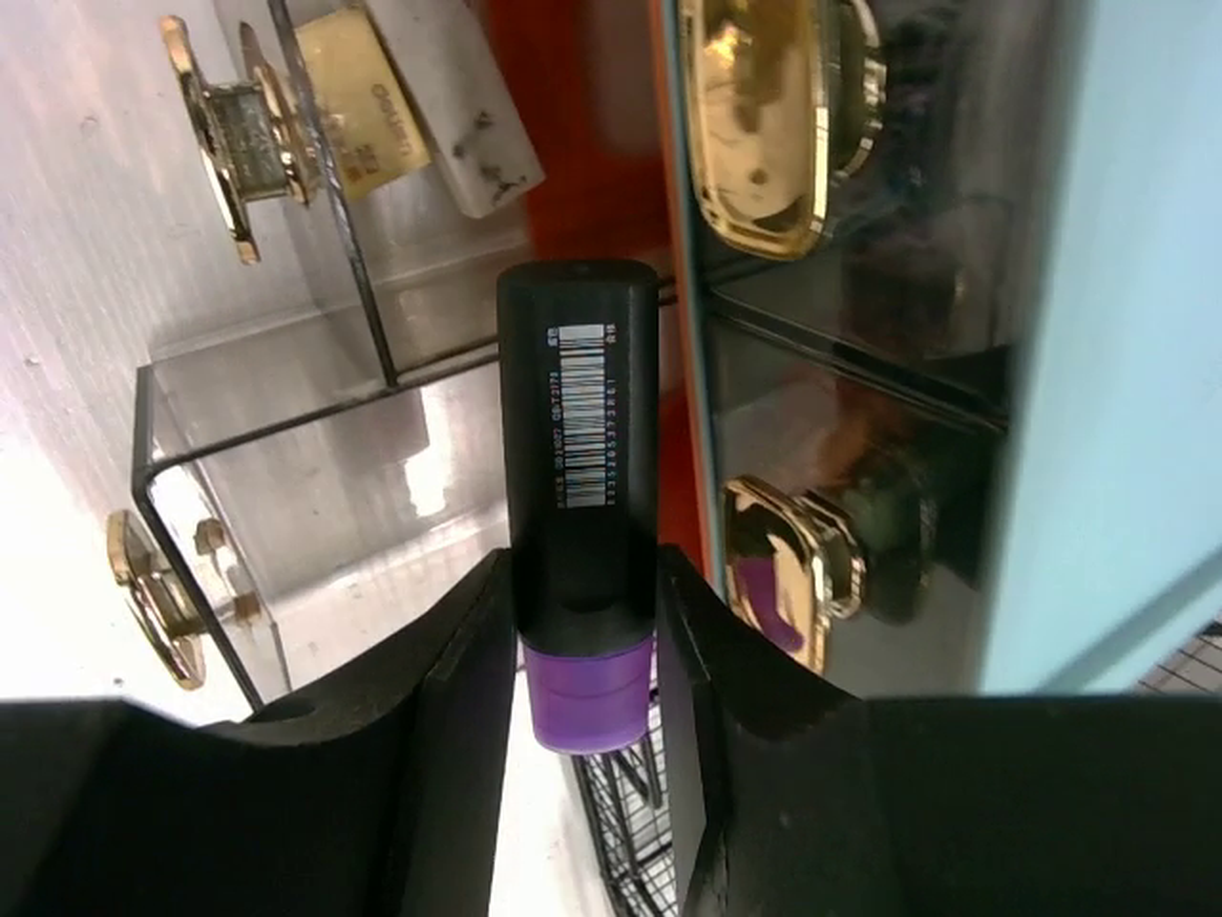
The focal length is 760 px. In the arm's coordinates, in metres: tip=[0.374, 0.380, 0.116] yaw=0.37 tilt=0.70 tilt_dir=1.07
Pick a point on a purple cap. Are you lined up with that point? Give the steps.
Purple cap: pixel (589, 700)
Going straight down, the gripper lands at: (588, 561)
Error right in the image ≈ -0.010 m
Error up in the image ≈ -0.018 m
Image right, in the arm's axes = (cos(yaw), sin(yaw)) = (cos(0.37), sin(0.37)) = (0.932, 0.362)
Image up, in the arm's axes = (-sin(yaw), cos(yaw)) = (-0.362, 0.932)
Move = error right × image right + error up × image up = -0.010 × (0.932, 0.362) + (-0.018) × (-0.362, 0.932) = (-0.003, -0.020) m
Goal = tip + move = (0.374, 0.380) + (-0.003, -0.020) = (0.371, 0.360) m
Length of the move = √((-0.003)² + (-0.020)²) = 0.02022 m
Lined up (within 0.02 m)? 0.02022 ≥ 0.02, so no
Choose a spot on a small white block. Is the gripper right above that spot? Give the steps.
Small white block: pixel (461, 106)
Going straight down, the gripper lands at: (588, 561)
Error right in the image ≈ 0.007 m, ignoring height (the point only appears left of the landing spot because of the viewpoint)
Error up in the image ≈ 0.082 m
Image right, in the arm's axes = (cos(yaw), sin(yaw)) = (cos(0.37), sin(0.37)) = (0.932, 0.362)
Image up, in the arm's axes = (-sin(yaw), cos(yaw)) = (-0.362, 0.932)
Move = error right × image right + error up × image up = 0.007 × (0.932, 0.362) + 0.082 × (-0.362, 0.932) = (-0.023, 0.079) m
Goal = tip + move = (0.374, 0.380) + (-0.023, 0.079) = (0.351, 0.459) m
Length of the move = √((-0.023)² + 0.079²) = 0.082 m
Lined up (within 0.02 m)? 0.082 ≥ 0.02, so no
